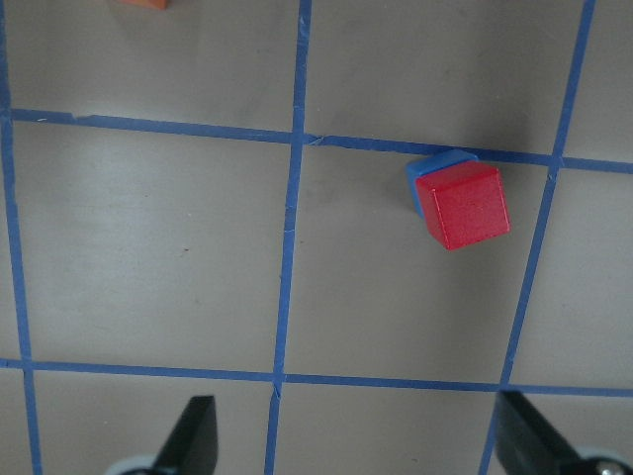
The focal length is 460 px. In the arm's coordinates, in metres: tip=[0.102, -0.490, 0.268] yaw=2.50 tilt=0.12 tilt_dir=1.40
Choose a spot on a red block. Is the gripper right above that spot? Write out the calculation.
Red block: pixel (462, 198)
Where the gripper would land: (315, 235)
Gap right in the image ≈ 0.101 m
Gap up in the image ≈ 0.045 m
Image right, in the arm's axes = (cos(yaw), sin(yaw)) = (cos(2.50), sin(2.50)) = (-0.801, 0.598)
Image up, in the arm's axes = (-sin(yaw), cos(yaw)) = (-0.598, -0.801)
Move = gap right · image right + gap up · image up = 0.101 · (-0.801, 0.598) + 0.045 · (-0.598, -0.801) = (-0.108, 0.024) m
New position = tip + move = (0.102, -0.490) + (-0.108, 0.024) = (-0.006, -0.466) m
Length of the move = √((-0.108)² + 0.024²) = 0.111 m
Lined up (within 0.02 m)? 0.111 ≥ 0.02, so no
